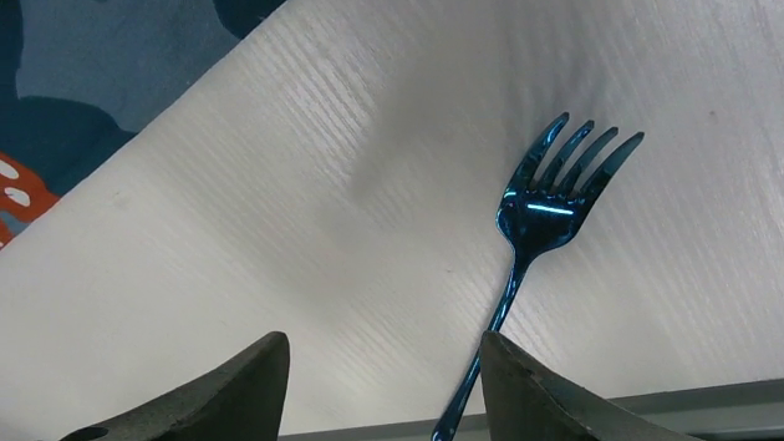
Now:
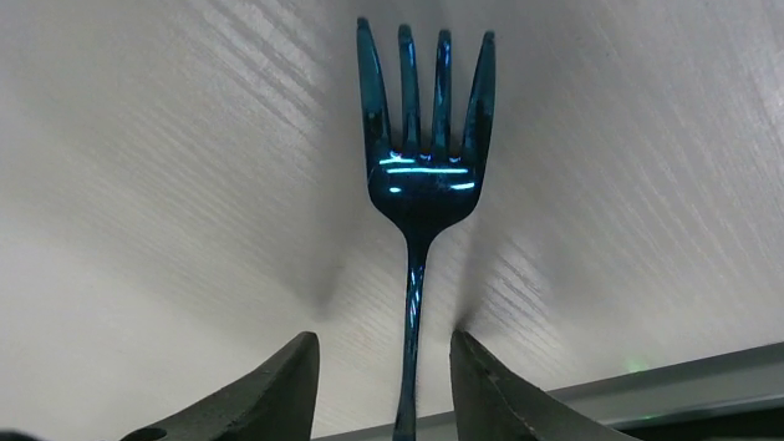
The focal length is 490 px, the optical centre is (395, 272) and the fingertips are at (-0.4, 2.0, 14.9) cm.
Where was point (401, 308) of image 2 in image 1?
[487, 313]
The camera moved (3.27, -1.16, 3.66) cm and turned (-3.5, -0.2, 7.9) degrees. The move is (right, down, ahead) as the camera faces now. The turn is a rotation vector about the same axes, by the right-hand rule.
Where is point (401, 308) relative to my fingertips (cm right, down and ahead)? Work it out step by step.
Same point in image 1: (487, 313)
Lens distortion: small
Without the rotation = (487, 313) rotated by (3.5, 0.2, -7.9) degrees = (491, 270)
Parallax in x = 491 − 401 = 90 px
Pixels from centre = 491 − 395 = 96 px
Depth = (focal length × move right − pixels from centre × move ahead) / parallax = (490 × 3.27 − 96 × 3.66) / 90 = (1602.3 − 351.36) / 90 = 1250.94 / 90 = 13.9 cm
Right of the camera = (x − centre x) × depth / focal length = (401 − 395) × 13.9 / 490 = 0.2 cm
Down from the camera = (y − centre y) × depth / focal length = (308 − 272) × 13.9 / 490 = 1.0 cm
From the fingertips = (right, down, depth) − fingertips = (0.2, 1.0, 13.9) − (-0.4, 2.0, 14.9) = (0.6, -1.0, -1.0) cm
Between the fingers? maybe
